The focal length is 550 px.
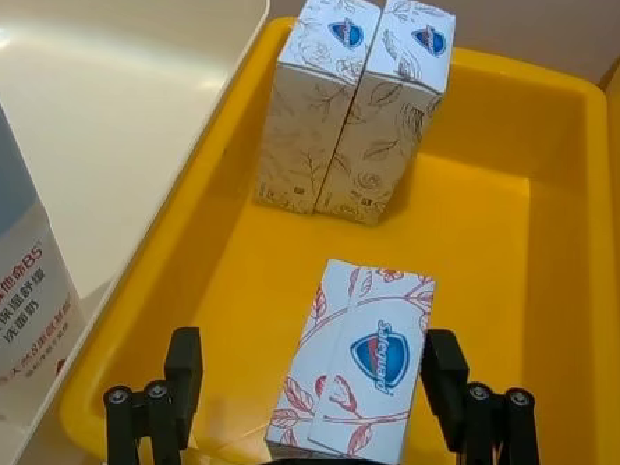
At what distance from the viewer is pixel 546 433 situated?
0.221 m

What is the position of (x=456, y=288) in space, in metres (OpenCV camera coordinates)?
(0.077, 0.030, 0.293)

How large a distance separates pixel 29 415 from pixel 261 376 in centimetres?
10.0

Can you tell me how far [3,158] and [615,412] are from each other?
0.208 meters

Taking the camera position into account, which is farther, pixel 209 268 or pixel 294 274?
pixel 294 274

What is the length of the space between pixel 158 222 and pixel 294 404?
0.099m

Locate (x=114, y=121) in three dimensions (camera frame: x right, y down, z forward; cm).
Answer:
(-12.6, -7.1, 34.6)

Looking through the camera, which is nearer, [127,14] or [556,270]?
[556,270]

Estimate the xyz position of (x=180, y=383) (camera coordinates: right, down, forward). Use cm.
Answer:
(-3.6, 4.1, 14.8)

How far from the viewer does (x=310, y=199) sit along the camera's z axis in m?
0.296

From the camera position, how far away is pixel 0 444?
0.758 ft

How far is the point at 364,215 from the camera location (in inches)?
11.82

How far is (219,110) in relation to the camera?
0.831 ft

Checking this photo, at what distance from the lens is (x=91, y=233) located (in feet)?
0.980

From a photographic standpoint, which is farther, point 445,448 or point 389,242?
point 389,242

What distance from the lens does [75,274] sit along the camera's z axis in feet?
0.929

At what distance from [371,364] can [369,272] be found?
0.031 meters

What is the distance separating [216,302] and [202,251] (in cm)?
3.7

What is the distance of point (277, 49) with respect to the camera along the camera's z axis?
0.943ft

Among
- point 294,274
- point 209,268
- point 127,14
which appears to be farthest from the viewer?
point 127,14

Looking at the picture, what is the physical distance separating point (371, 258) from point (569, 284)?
0.098 metres

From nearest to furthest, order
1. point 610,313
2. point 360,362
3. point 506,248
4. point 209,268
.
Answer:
point 360,362
point 610,313
point 209,268
point 506,248

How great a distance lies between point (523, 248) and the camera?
309 millimetres
